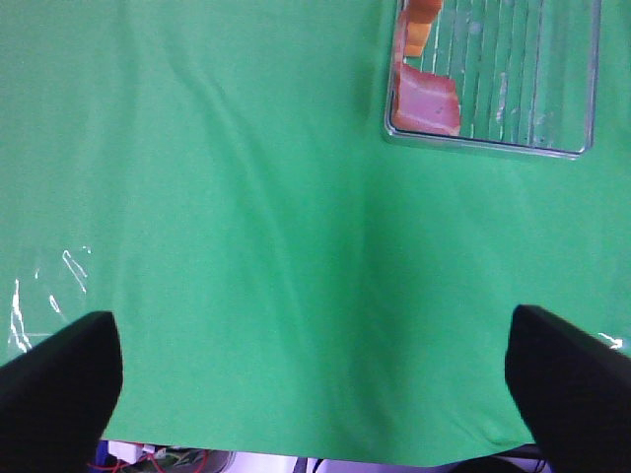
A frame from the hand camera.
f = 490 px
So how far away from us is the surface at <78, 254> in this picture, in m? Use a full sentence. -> The surface at <78, 254> appears at a camera distance of 0.336m.
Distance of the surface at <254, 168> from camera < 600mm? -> Yes.
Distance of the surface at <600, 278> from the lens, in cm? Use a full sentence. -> The surface at <600, 278> is at a depth of 35.6cm.
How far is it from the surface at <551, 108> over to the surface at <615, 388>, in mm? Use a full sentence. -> Between the surface at <551, 108> and the surface at <615, 388>, the distance is 326mm.
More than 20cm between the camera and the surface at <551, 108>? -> Yes.
